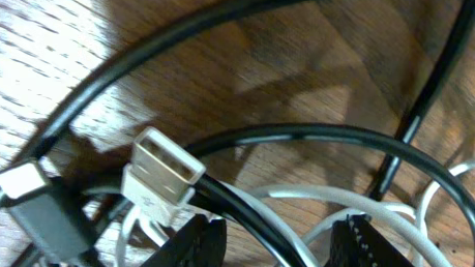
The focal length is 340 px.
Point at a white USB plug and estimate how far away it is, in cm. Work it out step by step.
Pixel: (165, 171)
Edges: (131, 156), (187, 199)
Span in the image = √((187 - 131)² + (199 - 156)²) = 71 px
Real span ≈ 1.6 cm
Distance from the camera = focal length × real span / span in the image = 340 × 1.6 / 71 = 7.7 cm
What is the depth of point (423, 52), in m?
0.092
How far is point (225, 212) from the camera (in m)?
0.085
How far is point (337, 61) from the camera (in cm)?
8.8
